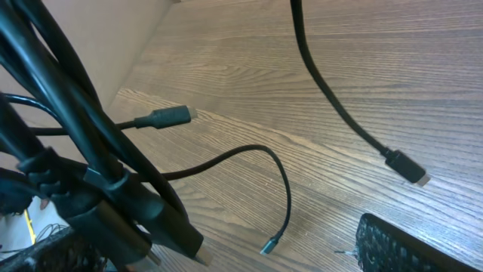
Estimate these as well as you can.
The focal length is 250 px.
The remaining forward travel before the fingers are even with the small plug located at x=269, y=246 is 7.4 in.
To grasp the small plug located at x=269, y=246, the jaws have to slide right.
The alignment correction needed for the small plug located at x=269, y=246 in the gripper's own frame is 1.6 in to the right and 8.9 in down.
